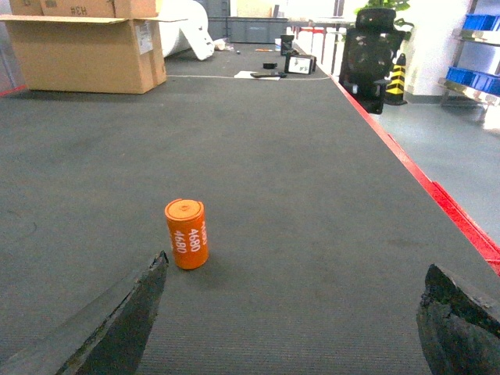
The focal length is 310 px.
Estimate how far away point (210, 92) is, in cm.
123.9
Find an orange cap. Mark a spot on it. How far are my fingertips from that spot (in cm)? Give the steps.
Where the fingertips would meet: pixel (283, 265), depth ≈ 10.1 cm
Orange cap: pixel (186, 233), depth ≈ 37.3 cm
Ahead = object depth - fingertip depth = 37.3 - 10.1 = 27.2 cm
Right of the fingertips ≈ -9.1 cm
Down from the fingertips ≈ 2.3 cm
Distance = √(ahead² + right² + down²) = √(27.2² + (-9.1)² + 2.3²) = 28.8 cm
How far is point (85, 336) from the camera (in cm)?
6.7
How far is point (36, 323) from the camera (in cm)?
33.9
